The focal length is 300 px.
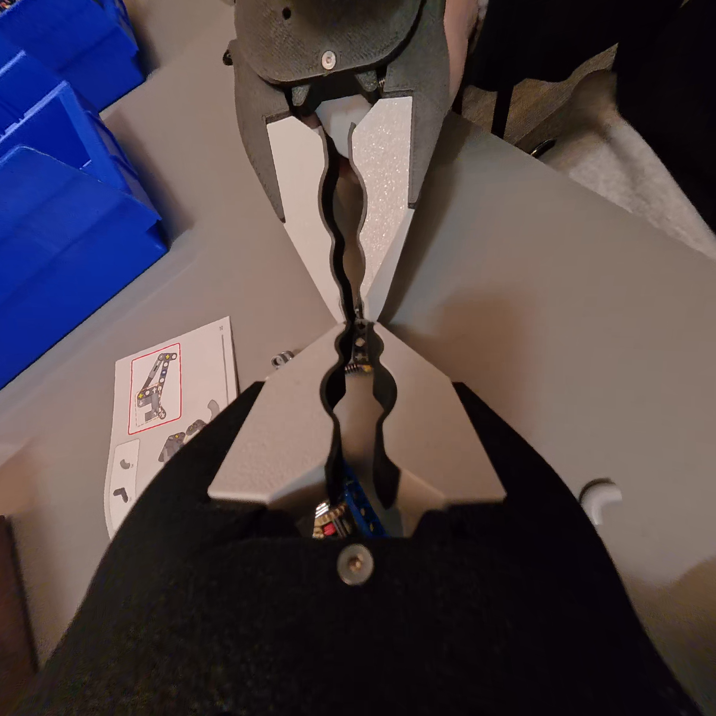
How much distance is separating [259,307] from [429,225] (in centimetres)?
13.2

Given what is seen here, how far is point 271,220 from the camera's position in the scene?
0.782ft

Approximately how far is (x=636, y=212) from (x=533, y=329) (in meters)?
0.163

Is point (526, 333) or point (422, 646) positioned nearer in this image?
point (422, 646)

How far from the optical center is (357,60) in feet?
0.381

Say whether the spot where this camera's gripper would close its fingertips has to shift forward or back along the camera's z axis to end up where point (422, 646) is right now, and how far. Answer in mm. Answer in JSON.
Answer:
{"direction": "back", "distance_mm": 111}

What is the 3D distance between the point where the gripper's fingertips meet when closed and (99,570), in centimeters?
12.1

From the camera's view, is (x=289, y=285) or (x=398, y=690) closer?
(x=398, y=690)

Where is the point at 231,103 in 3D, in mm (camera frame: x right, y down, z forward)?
(-124, -250, 294)

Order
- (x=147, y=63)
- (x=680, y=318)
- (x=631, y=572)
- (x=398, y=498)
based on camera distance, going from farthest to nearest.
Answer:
(x=147, y=63)
(x=680, y=318)
(x=631, y=572)
(x=398, y=498)

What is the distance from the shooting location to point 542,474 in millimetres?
69

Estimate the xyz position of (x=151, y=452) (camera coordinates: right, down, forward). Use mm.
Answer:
(-139, 63, 201)

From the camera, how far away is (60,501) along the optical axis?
0.214m

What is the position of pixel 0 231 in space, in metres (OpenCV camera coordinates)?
(-0.213, -0.076, 0.179)

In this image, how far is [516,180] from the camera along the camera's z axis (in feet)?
0.638

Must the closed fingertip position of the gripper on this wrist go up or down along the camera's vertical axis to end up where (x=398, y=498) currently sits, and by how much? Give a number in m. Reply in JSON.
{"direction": "down", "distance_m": 0.048}

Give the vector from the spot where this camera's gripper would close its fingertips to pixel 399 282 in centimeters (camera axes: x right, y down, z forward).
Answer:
(2.7, -3.5, 4.3)

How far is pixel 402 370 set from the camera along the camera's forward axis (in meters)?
0.102

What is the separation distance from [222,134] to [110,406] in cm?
26.1

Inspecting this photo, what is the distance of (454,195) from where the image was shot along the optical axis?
0.667 feet

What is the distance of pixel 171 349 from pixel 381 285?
173mm

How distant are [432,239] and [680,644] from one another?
222mm

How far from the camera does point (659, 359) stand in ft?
0.485

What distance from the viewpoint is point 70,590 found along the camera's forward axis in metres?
0.193

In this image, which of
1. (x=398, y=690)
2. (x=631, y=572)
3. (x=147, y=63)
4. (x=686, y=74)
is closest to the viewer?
(x=398, y=690)

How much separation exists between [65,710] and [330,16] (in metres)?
0.190

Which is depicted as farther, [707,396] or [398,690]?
[707,396]
